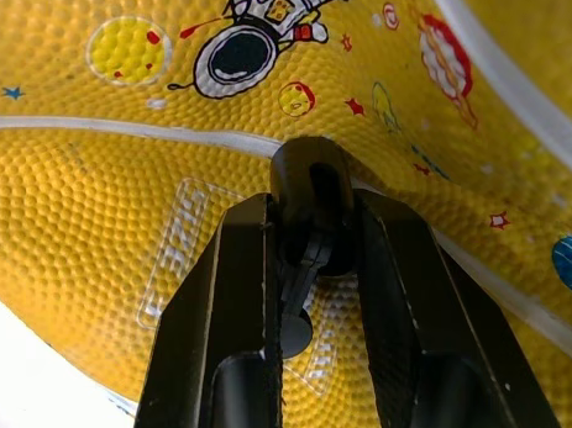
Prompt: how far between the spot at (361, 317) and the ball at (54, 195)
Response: Around 6.4 centimetres.

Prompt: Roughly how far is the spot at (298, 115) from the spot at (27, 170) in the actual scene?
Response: Around 5.3 centimetres.

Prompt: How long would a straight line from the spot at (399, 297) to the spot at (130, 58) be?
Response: Around 5.6 centimetres.

